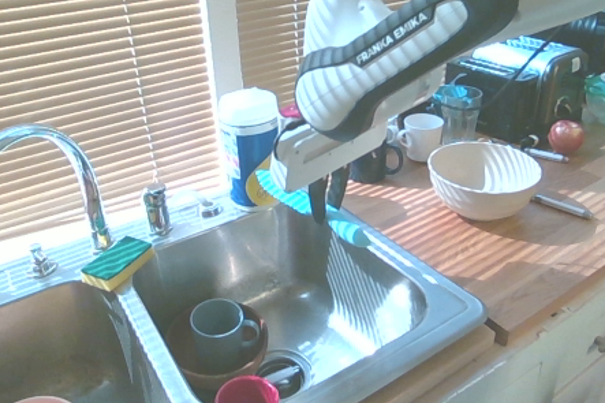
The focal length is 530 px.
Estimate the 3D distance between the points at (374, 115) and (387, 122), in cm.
24.3
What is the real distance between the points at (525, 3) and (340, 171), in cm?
40.7
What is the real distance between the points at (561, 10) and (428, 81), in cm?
18.8
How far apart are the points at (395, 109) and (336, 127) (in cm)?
7.5
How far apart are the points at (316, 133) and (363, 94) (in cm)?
18.9
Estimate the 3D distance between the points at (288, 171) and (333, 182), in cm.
12.9
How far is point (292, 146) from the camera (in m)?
0.668
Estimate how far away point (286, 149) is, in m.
0.673
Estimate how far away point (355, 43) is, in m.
0.499
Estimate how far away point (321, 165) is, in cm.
72.0
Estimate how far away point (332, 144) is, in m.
0.721
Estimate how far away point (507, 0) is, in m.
0.402
